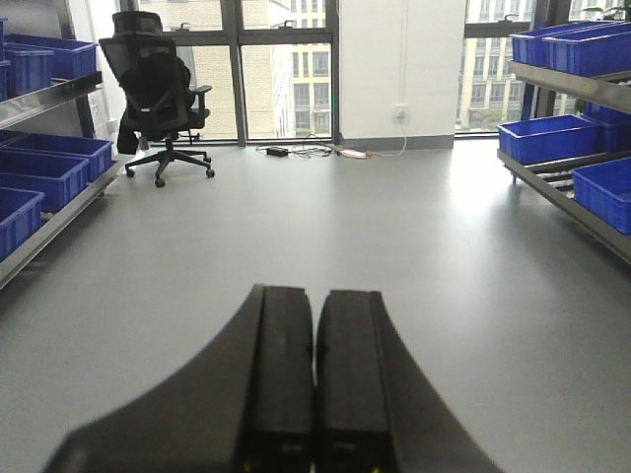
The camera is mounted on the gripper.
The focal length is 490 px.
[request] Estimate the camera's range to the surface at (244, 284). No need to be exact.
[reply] The z-distance from the camera to the surface at (244, 284) is 2.0 m.
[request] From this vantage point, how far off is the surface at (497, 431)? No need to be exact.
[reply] From the viewpoint of this photo, the surface at (497, 431) is 1.3 m away.
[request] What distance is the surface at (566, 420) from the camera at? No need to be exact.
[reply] The surface at (566, 420) appears at a camera distance of 1.3 m.
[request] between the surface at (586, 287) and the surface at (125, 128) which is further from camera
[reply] In terms of distance to the camera, between the surface at (586, 287) and the surface at (125, 128) the larger belongs to the surface at (125, 128).
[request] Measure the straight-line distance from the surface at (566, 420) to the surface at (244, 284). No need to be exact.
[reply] As the crow flies, the surface at (566, 420) to the surface at (244, 284) is 1.2 m.
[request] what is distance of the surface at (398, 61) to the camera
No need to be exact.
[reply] The camera sees the surface at (398, 61) at a depth of 3.7 m.
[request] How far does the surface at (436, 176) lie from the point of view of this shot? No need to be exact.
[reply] The surface at (436, 176) lies at roughly 3.2 m from the camera.
